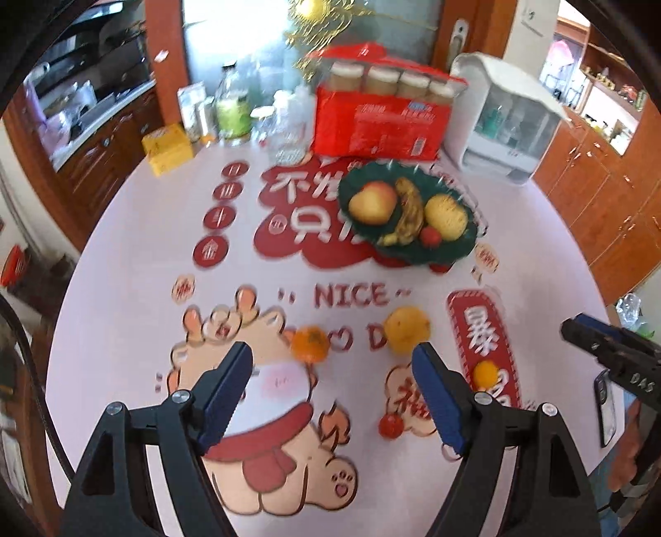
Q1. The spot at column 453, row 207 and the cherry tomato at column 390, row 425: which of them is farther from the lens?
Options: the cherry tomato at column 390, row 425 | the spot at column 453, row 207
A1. the spot at column 453, row 207

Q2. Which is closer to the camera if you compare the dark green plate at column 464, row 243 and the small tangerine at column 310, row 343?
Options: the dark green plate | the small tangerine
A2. the small tangerine

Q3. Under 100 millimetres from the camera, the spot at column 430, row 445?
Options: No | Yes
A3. No

